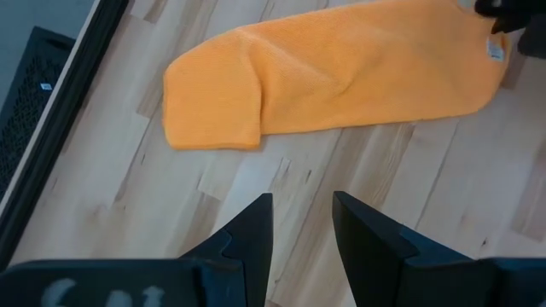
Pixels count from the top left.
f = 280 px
Query: Move the jaws to point at the orange fabric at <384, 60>: how far each way?
Result: right 11.9 cm / up 5.1 cm
Query: Move the jaws to point at the white printed care label at <496, 51>: how far each way?
Result: right 25.0 cm / up 6.2 cm
Query: How far is the orange fabric beyond where the jaws currently end, along the gripper axis?
Result: 25.3 cm
Query: How far does the hand need to go straight ahead to be even with the white printed care label at <496, 51>?
Result: 25.1 cm
